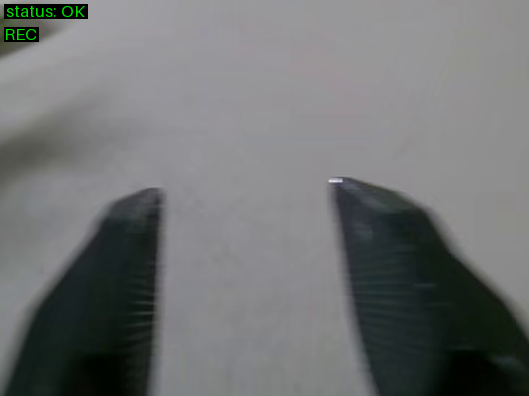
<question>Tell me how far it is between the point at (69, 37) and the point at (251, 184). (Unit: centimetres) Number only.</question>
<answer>29.4</answer>
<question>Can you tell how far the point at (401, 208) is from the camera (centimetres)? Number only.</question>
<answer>8.6</answer>
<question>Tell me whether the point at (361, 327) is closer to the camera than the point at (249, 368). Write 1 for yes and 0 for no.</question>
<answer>1</answer>
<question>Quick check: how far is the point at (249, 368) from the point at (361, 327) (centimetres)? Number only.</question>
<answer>11.4</answer>
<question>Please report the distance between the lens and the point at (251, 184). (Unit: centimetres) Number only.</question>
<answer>27.6</answer>
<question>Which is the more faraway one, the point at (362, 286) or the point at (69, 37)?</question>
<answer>point at (69, 37)</answer>
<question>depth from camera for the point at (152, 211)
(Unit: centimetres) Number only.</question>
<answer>8.7</answer>
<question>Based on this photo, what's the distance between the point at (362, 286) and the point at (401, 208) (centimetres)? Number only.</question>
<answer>1.6</answer>
